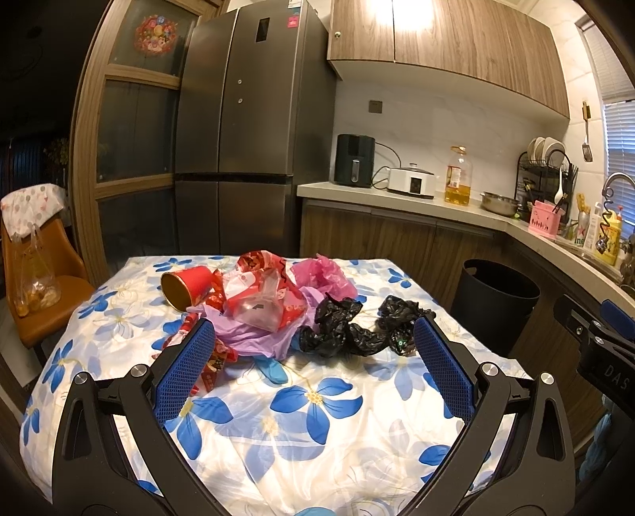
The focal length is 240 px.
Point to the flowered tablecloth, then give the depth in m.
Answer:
(318, 401), 0.239 m

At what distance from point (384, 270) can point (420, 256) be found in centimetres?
46.4

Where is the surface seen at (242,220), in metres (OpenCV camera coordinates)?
(-0.332, -0.148, 1.073)

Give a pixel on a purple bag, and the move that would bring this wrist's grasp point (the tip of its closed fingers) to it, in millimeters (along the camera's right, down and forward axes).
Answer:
(254,337), offset (-74, 70, 149)

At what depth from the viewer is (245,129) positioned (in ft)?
3.04

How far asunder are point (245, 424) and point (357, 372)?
157mm

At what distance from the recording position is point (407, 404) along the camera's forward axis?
0.787 feet

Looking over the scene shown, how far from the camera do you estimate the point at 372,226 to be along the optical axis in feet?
3.40

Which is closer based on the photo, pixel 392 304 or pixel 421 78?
pixel 392 304

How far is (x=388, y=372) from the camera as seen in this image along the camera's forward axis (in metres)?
0.29

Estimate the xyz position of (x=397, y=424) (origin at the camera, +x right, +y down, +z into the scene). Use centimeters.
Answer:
(9.5, 19.7, 21.4)

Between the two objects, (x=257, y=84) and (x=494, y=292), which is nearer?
(x=494, y=292)

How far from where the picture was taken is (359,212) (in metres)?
1.04

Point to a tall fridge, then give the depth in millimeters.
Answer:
[242, 131], 933 millimeters

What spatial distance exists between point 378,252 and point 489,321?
2.277 ft

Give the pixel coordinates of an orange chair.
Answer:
(71,287)

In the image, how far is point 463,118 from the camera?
1164 mm

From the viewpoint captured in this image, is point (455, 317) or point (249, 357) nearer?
point (249, 357)

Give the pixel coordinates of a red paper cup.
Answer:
(187, 287)

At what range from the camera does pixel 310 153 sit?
114.7 cm

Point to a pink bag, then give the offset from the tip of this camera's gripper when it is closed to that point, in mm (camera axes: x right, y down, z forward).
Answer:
(324, 276), offset (16, 7, 299)

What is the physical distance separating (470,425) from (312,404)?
0.23m

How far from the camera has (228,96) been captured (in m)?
0.90
